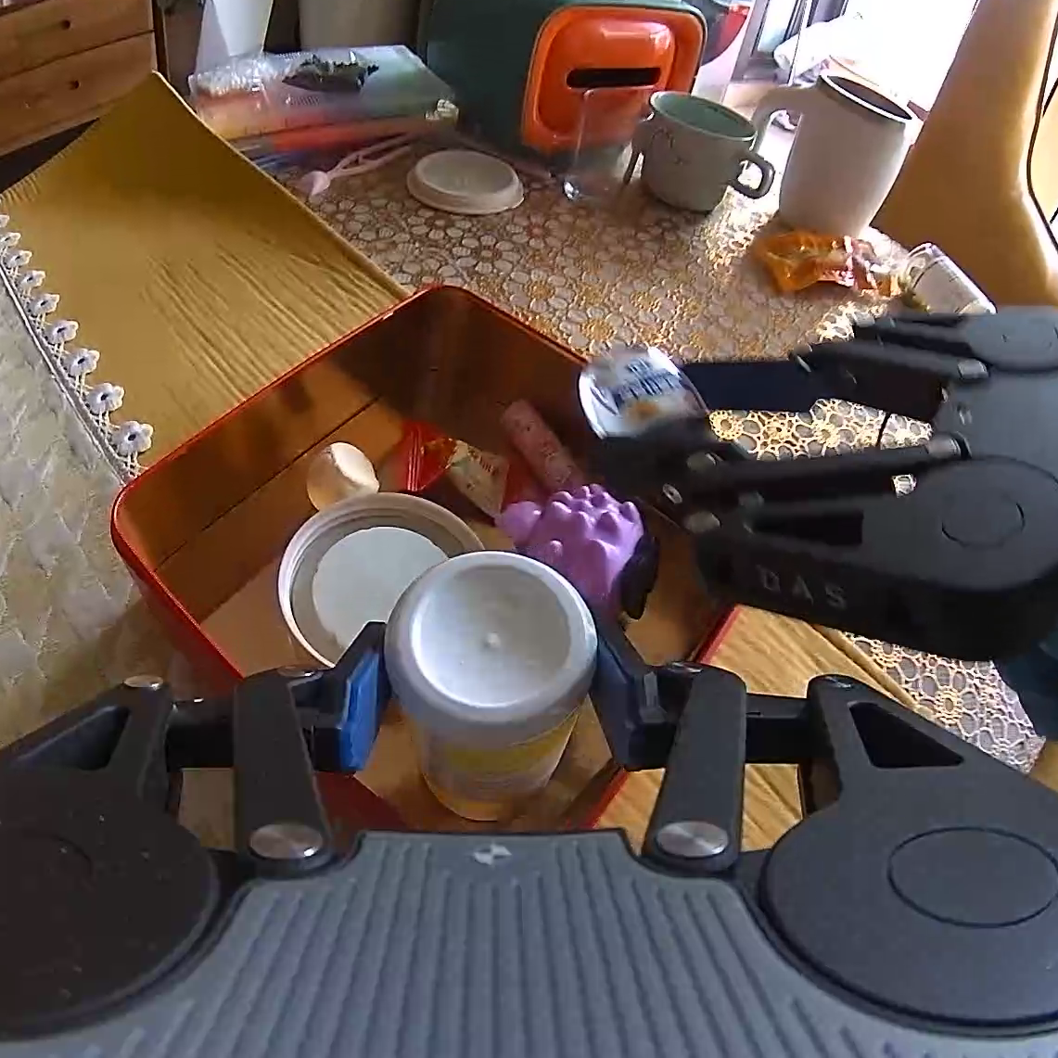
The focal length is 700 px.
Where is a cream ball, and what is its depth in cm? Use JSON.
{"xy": [342, 472], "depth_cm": 26.5}
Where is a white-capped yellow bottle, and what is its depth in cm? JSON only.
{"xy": [498, 679], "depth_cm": 13.2}
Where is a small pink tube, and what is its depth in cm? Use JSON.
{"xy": [540, 438], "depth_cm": 30.5}
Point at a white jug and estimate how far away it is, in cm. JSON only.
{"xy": [846, 159], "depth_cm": 44.4}
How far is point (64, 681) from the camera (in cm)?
22.7
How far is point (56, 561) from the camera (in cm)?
25.7
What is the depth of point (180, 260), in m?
0.39
